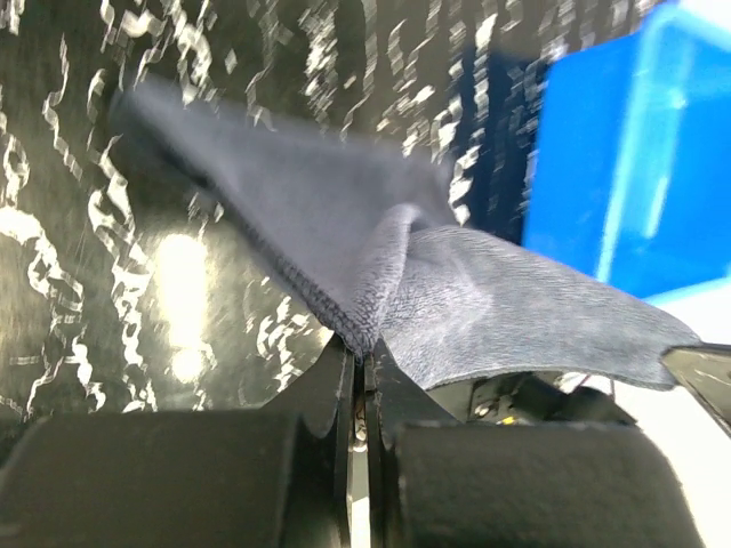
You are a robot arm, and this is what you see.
**What's the distance from my viewpoint to point (x=47, y=63)?
1. 12.6 centimetres 2. 5.9 centimetres 3. 2.8 centimetres 4. 26.8 centimetres**
4. 26.8 centimetres

**Can you tell me whether point (x=194, y=162) or point (x=676, y=129) is closer to the camera?
1. point (x=676, y=129) 2. point (x=194, y=162)**
2. point (x=194, y=162)

**Depth estimate for point (x=16, y=410), please.
1. 63.8 centimetres 2. 132.1 centimetres 3. 30.8 centimetres 4. 14.9 centimetres**
3. 30.8 centimetres

**the depth at point (x=105, y=166)?
1. 127.5 centimetres 2. 29.9 centimetres 3. 14.5 centimetres 4. 61.7 centimetres**
2. 29.9 centimetres

